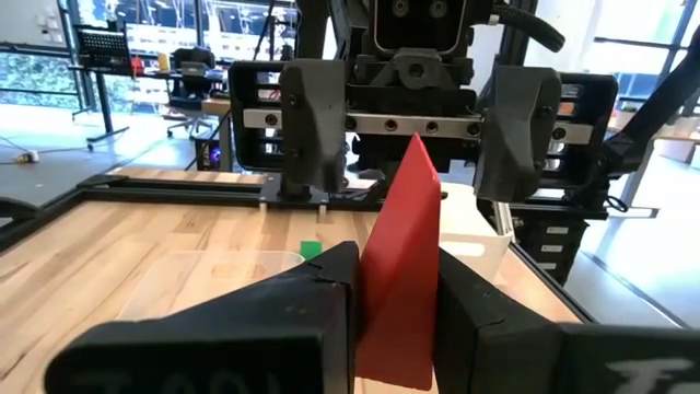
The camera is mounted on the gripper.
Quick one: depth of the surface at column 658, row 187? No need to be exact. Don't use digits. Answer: Three hundred ninety-one centimetres.
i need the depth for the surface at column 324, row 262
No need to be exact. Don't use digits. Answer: Nine centimetres.
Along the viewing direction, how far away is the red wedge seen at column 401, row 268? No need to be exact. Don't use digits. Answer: Eight centimetres.
